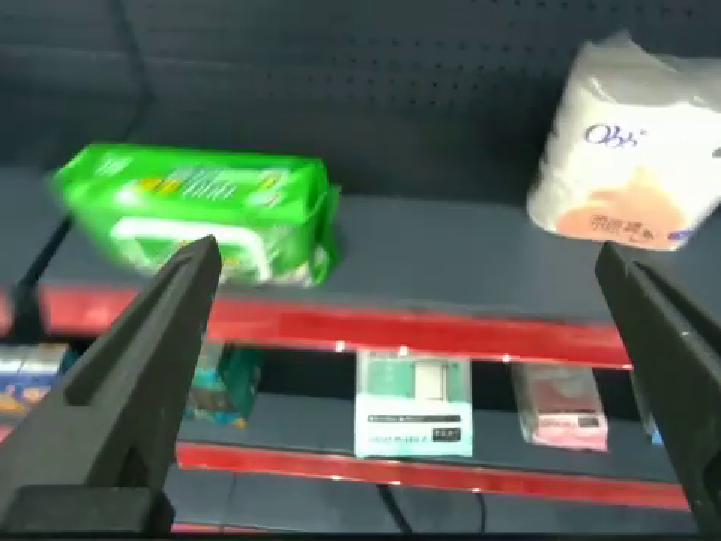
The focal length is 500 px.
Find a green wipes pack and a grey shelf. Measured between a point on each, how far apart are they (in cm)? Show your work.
Green wipes pack: at (196, 211), depth: about 36.9 cm
Grey shelf: at (464, 242), depth: about 47.2 cm
Gap in the image plane: about 22.0 cm
Depth gap = 47.2 - 36.9 = 10.3 cm
Distance = sqrt(gap in the image plane^2 + depth gap^2) = sqrt(22.0^2 + 10.3^2) = 24.3 cm
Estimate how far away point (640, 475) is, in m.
0.735
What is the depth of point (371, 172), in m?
0.541
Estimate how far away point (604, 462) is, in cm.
74.5
